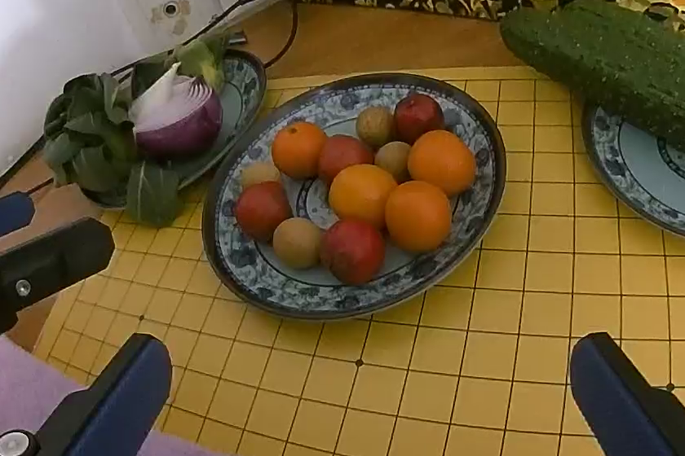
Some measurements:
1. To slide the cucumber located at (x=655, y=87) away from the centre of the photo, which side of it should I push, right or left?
left
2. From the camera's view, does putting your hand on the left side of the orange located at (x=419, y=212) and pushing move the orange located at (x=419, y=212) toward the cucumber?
yes
